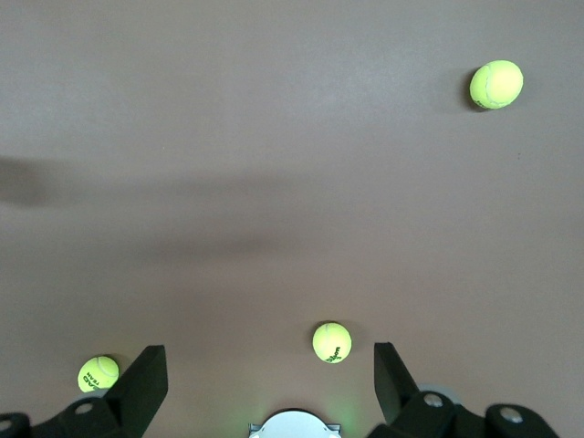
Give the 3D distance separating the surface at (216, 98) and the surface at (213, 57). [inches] 2.3 inches
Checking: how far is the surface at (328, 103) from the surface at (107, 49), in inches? 13.9 inches
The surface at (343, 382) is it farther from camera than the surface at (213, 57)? yes
